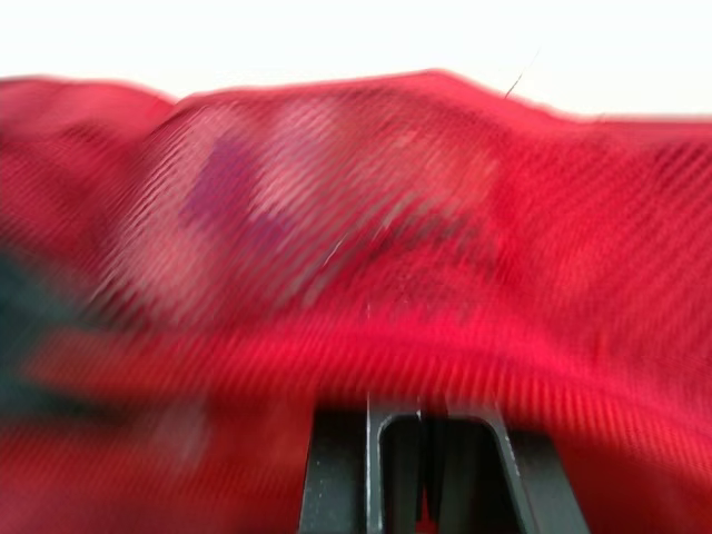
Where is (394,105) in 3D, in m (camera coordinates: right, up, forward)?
(0.008, 0.037, 0.100)

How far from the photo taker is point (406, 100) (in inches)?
3.97

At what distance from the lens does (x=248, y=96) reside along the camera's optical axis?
4.44 inches

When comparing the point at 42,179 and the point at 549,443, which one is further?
the point at 42,179

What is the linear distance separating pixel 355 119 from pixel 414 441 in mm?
69

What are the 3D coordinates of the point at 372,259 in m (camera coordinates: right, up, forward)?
(0.002, 0.001, 0.073)

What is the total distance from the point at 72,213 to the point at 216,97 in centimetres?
4.6

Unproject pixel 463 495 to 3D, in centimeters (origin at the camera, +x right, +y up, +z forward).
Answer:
(1.6, -3.5, 6.6)

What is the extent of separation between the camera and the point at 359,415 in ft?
0.200

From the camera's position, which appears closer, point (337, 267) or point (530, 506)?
point (530, 506)

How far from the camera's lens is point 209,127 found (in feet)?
0.352

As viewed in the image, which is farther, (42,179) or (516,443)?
(42,179)

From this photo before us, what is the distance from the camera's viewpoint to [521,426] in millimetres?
61

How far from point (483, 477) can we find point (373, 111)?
77mm

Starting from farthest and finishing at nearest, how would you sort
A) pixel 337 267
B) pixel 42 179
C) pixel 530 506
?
pixel 42 179
pixel 337 267
pixel 530 506

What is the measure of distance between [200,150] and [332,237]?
1.86 inches

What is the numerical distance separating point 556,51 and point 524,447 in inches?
7.85

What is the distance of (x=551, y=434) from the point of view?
2.42 inches

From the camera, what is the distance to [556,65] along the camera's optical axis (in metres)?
0.193

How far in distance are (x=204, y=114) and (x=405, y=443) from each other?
92 mm

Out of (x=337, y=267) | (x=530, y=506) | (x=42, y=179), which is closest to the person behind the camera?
(x=530, y=506)

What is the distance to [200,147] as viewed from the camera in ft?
0.342

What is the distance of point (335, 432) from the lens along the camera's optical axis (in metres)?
0.060
